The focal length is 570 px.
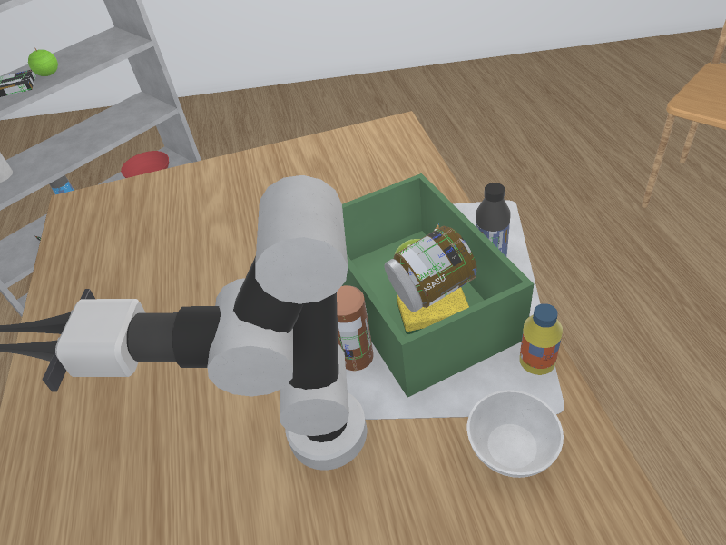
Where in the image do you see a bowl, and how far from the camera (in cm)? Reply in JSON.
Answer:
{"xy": [515, 433], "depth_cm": 74.0}

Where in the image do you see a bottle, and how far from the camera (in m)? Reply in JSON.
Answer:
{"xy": [541, 341], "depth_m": 0.750}

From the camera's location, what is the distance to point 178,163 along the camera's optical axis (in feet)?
7.00

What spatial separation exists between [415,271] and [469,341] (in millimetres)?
121

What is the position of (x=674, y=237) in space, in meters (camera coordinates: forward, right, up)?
(2.241, 1.221, 0.137)

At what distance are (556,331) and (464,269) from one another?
0.14 m

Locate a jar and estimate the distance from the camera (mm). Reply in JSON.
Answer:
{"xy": [431, 268], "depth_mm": 775}

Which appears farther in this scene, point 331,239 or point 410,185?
point 410,185

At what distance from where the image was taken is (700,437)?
5.476 feet

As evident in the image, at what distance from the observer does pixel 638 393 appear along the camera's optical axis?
178.9cm

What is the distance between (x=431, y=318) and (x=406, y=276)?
11.3 centimetres

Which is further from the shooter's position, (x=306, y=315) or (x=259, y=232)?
(x=306, y=315)

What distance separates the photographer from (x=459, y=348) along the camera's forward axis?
780 mm

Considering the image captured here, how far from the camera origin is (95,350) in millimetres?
540

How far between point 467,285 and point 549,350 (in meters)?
0.20

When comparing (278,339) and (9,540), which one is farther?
(9,540)

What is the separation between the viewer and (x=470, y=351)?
2.620 ft

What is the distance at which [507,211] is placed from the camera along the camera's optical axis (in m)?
0.88

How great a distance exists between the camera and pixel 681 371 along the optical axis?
5.990ft

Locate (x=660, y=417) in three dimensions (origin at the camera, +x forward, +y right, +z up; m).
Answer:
(1.726, 0.897, -0.437)

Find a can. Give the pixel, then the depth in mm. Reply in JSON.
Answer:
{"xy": [353, 328], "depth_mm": 769}
